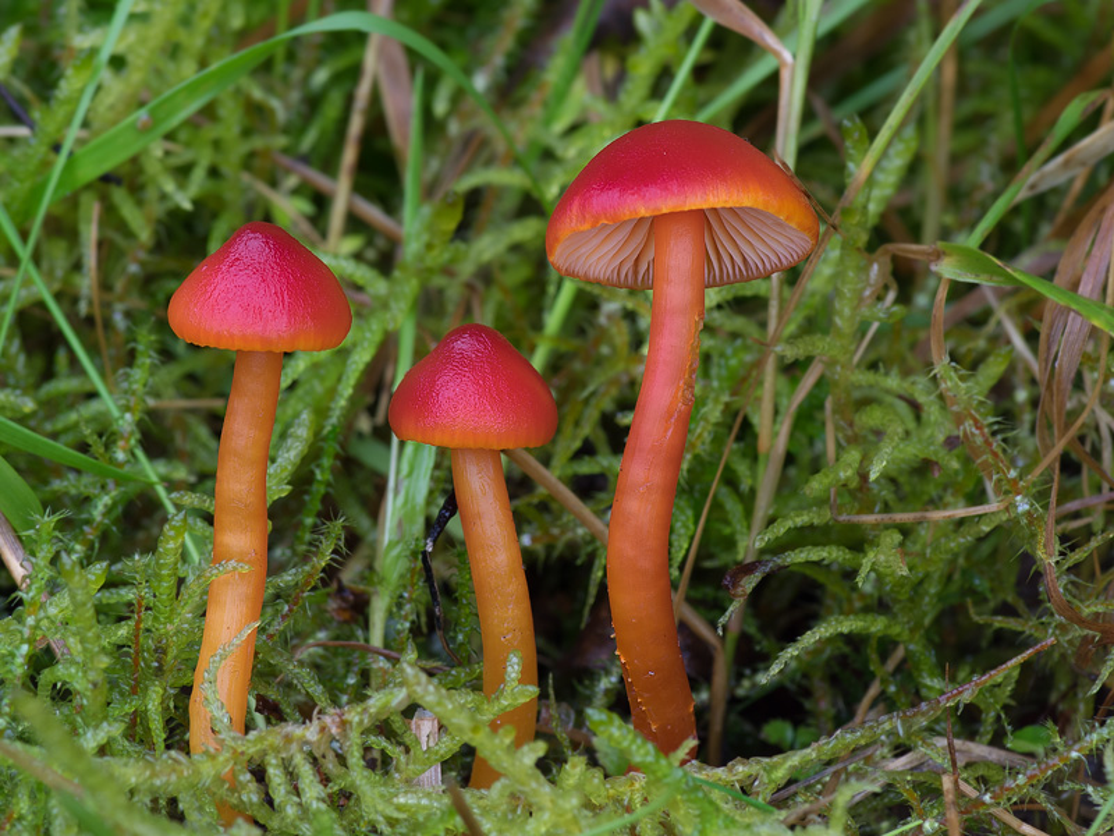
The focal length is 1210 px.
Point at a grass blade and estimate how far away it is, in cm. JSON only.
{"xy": [224, 78], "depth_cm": 14.7}
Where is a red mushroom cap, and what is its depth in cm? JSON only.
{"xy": [680, 184], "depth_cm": 10.5}
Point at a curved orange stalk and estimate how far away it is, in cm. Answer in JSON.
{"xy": [657, 491], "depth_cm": 11.8}
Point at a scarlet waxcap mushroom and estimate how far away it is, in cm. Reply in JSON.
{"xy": [669, 250], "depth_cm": 11.7}
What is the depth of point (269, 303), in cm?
10.7
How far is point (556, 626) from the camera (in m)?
0.158
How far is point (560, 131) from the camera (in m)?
0.177
